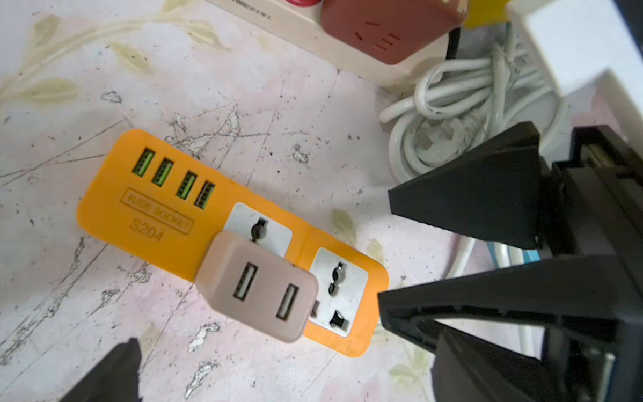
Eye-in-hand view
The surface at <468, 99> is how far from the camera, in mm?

Approximately 252 millimetres.

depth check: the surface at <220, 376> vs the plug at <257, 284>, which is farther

The surface at <220, 376>.

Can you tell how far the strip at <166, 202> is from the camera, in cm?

Approximately 16.4 centimetres.

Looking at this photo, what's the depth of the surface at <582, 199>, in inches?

Approximately 5.7 inches.

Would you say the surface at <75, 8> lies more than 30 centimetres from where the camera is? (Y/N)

N.

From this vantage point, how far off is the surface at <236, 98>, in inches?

Approximately 8.3 inches.

